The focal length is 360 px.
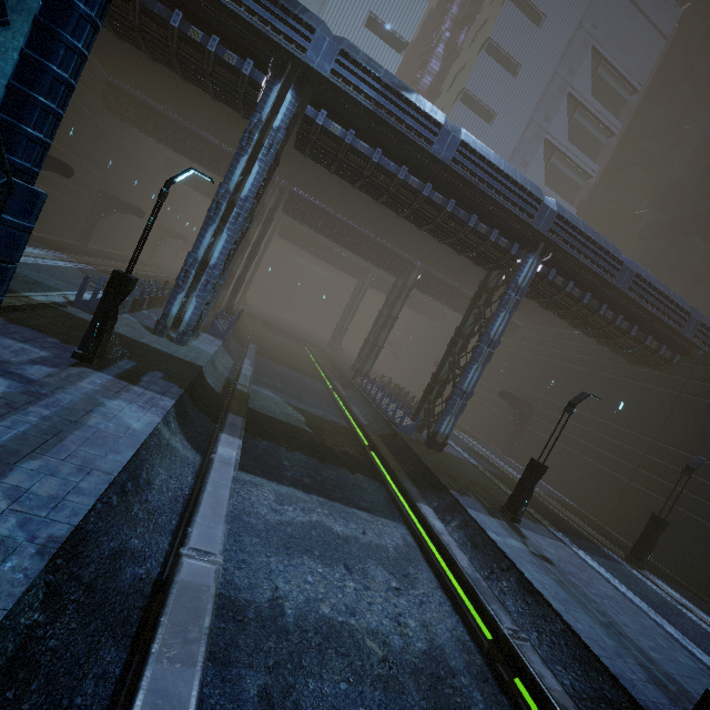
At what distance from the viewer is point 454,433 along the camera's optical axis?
28609 millimetres

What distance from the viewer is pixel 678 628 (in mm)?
11141

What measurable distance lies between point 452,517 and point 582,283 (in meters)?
14.3

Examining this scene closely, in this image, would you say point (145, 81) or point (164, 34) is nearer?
point (164, 34)

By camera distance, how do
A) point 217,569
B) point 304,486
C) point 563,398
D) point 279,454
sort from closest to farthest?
point 217,569
point 304,486
point 279,454
point 563,398

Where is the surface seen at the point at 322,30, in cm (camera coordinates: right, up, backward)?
(-126, 1250, -1367)

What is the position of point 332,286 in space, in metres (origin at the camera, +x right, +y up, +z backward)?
(-4.77, 14.31, -74.44)

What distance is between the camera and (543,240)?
17672mm

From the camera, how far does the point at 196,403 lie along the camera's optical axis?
462 inches

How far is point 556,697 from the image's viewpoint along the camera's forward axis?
20.5 feet

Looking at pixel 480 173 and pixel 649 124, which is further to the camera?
pixel 649 124

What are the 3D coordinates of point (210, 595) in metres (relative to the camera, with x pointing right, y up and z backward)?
(-2.01, -3.34, -4.94)

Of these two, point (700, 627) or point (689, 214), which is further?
point (689, 214)

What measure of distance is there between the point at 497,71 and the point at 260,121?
40.8m

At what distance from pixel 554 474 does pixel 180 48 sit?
32101mm

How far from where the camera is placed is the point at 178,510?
717 centimetres

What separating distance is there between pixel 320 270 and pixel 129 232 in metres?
38.8

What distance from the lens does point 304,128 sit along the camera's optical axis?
48.2ft

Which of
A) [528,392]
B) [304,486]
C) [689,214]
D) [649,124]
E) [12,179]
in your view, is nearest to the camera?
[12,179]

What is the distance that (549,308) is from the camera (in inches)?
826

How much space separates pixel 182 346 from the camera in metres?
14.9

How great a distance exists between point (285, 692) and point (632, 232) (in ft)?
199

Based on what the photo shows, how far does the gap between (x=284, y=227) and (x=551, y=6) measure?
131 ft
